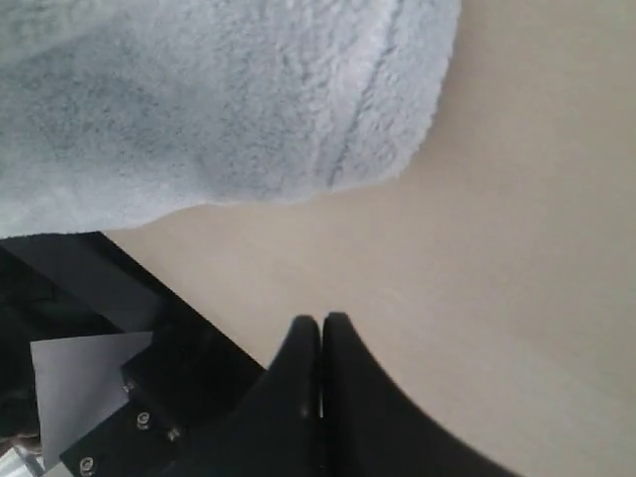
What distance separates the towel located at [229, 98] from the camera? Around 12.9 centimetres.
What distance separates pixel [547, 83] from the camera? Around 11.3 centimetres.
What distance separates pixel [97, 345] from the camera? Around 31.8 centimetres.
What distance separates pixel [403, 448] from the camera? Around 6.8 centimetres.
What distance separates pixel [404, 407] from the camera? Around 8.0 centimetres.
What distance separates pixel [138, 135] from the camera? Around 15.2 centimetres.
